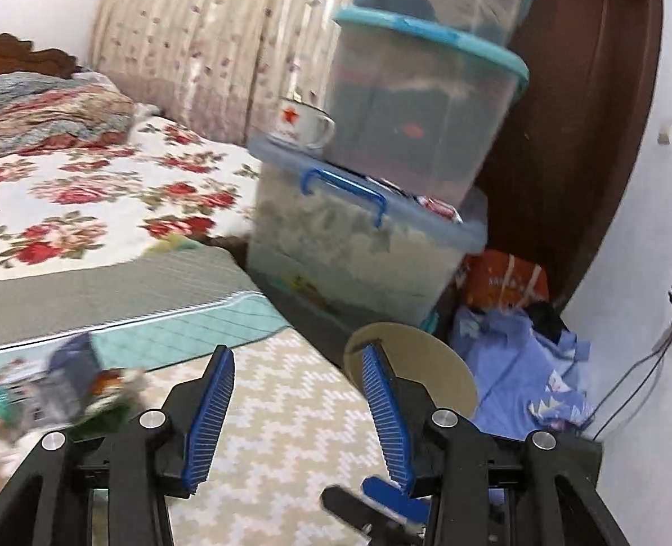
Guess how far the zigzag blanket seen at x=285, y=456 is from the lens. Maybe 29.2 centimetres.
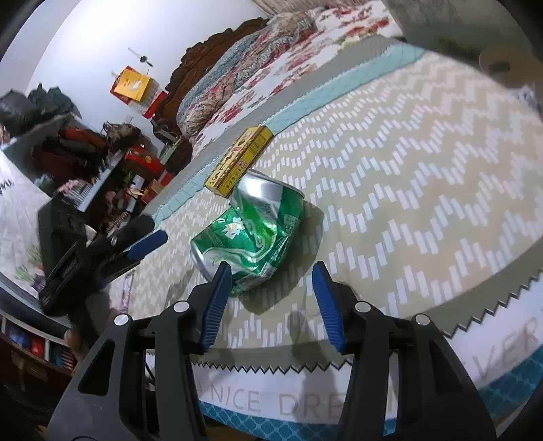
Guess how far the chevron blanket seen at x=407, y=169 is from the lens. Maybe 13.5 centimetres.
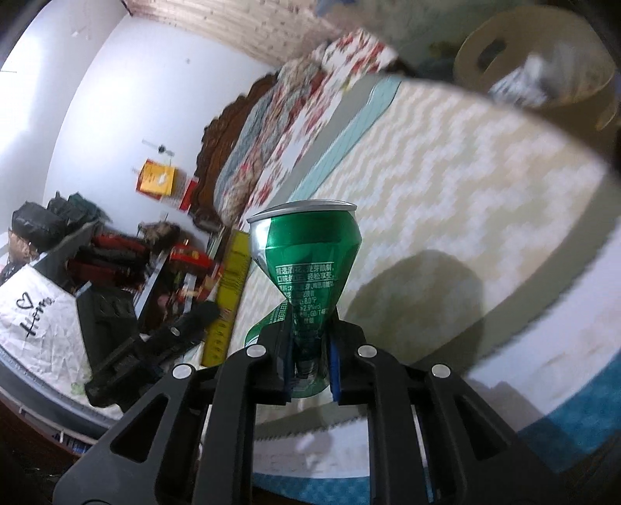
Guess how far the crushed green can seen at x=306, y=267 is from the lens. Maybe 8.6 centimetres.
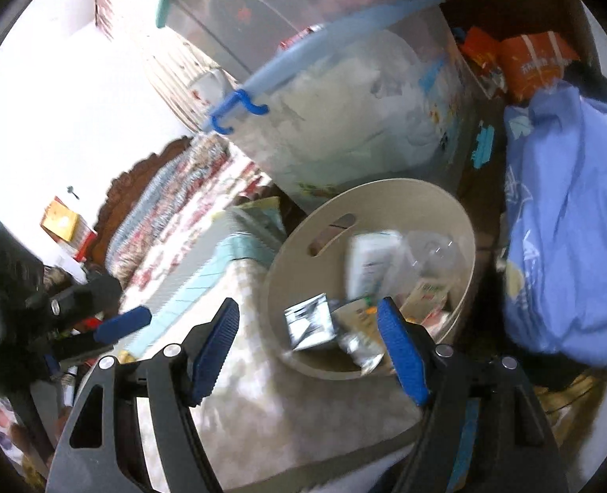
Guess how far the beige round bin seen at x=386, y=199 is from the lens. Maybe 26.7 centimetres.
